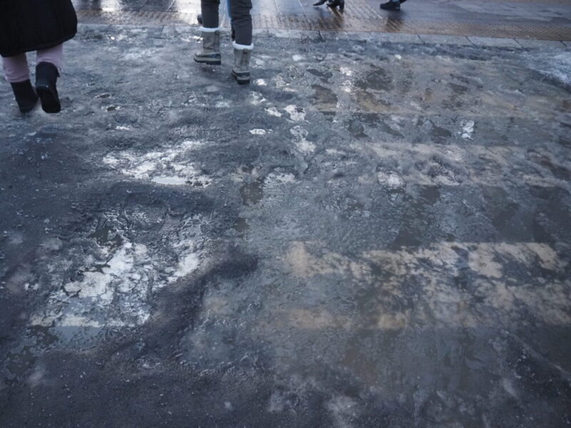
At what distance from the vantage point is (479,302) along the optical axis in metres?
2.20

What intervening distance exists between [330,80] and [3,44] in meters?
2.65

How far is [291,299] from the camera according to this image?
213 centimetres

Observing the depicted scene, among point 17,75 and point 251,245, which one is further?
point 17,75

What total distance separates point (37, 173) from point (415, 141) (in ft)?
8.62

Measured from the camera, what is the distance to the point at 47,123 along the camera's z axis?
3.26m

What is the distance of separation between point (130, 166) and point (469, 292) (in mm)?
2152

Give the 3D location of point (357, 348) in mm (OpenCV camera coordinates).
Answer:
(310, 576, 1934)

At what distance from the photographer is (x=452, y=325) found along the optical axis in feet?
6.78

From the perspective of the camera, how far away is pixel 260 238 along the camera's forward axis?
8.07 feet

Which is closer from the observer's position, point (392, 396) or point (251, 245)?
point (392, 396)

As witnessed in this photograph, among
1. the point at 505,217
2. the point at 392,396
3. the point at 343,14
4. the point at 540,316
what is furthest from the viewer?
the point at 343,14

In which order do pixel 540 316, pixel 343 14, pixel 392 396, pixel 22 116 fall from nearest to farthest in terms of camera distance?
1. pixel 392 396
2. pixel 540 316
3. pixel 22 116
4. pixel 343 14

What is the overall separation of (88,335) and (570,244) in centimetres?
260

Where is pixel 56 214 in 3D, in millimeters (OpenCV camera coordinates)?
(-1265, 2, 2496)

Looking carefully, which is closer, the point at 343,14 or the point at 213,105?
the point at 213,105

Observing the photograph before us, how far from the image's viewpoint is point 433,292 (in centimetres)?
222

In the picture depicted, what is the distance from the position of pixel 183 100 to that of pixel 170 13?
2.54 metres

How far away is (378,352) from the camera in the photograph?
1925 millimetres

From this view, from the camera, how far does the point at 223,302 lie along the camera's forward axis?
2084 millimetres

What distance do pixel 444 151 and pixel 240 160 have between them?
5.02ft

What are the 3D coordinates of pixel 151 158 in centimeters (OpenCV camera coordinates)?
(-89, -37, 301)

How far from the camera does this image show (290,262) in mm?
2330
